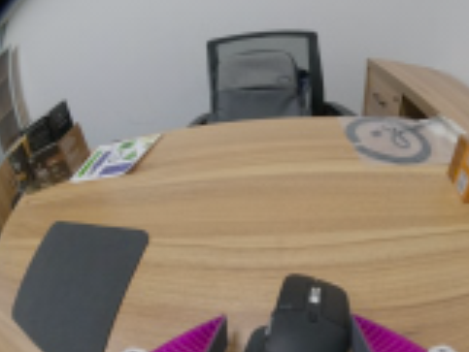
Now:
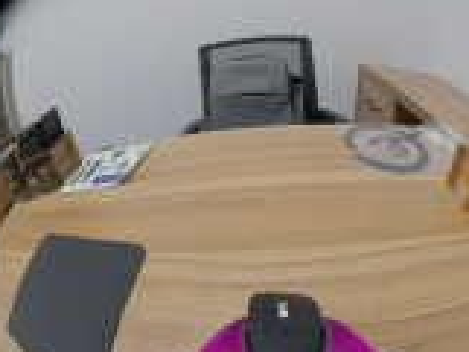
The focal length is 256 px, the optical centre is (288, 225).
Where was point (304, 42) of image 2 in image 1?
[311, 36]
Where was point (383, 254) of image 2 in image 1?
[379, 242]
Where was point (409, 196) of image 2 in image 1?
[408, 187]
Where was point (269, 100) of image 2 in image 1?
[276, 94]
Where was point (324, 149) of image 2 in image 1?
[326, 141]
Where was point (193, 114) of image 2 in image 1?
[201, 108]
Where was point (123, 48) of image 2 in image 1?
[131, 42]
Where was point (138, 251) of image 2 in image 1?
[142, 237]
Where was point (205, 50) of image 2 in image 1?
[213, 45]
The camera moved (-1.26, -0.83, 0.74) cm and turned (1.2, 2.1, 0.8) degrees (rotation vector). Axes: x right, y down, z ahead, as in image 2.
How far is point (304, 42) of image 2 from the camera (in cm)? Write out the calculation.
Match in image 1: (311, 36)
Lens distortion: too large to triangulate
Depth ≈ 78.0 cm
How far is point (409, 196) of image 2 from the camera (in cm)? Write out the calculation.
Match in image 1: (408, 187)
Lens distortion: too large to triangulate
Depth ≈ 32.1 cm
